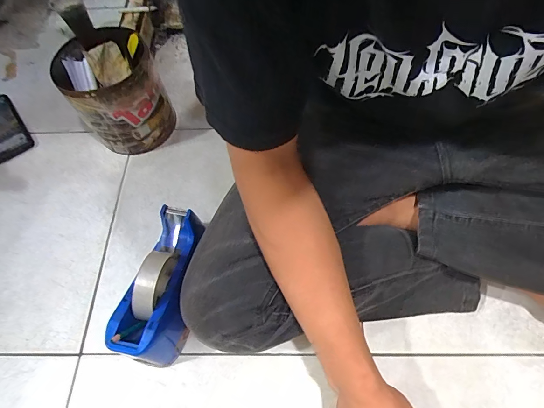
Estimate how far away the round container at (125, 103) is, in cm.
58.3
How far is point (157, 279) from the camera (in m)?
0.411
